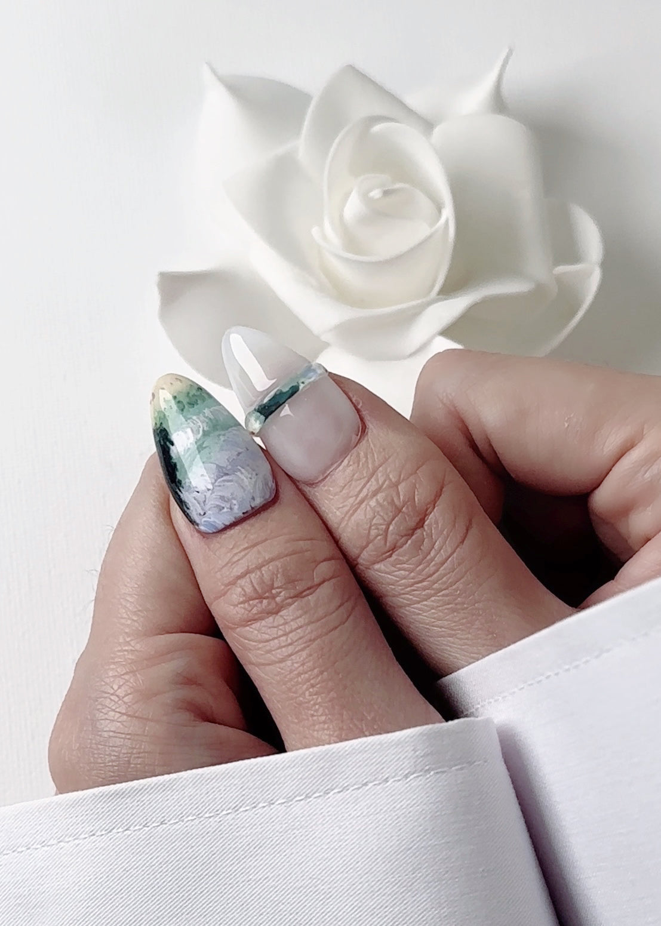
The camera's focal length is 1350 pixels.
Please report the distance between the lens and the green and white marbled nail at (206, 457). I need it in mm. Around 197 mm
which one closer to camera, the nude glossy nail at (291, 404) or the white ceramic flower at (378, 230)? The nude glossy nail
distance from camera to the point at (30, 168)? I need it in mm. Around 285 mm
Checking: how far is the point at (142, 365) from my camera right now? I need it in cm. Around 27 cm
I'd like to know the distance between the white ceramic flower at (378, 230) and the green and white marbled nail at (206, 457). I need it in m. Around 0.06 m
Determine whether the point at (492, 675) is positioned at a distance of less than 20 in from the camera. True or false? True
